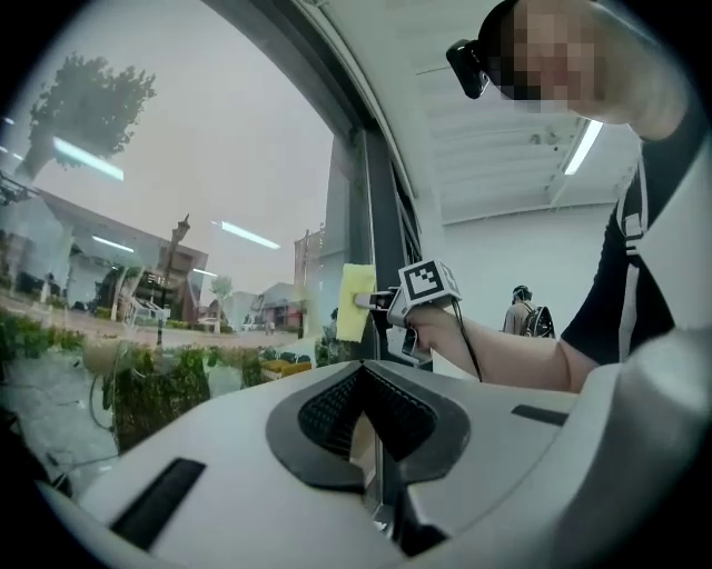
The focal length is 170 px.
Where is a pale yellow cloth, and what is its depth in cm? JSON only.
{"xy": [359, 277], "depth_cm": 35.2}
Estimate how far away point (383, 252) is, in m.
0.66
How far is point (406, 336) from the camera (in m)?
0.26
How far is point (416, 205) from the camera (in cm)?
164.3
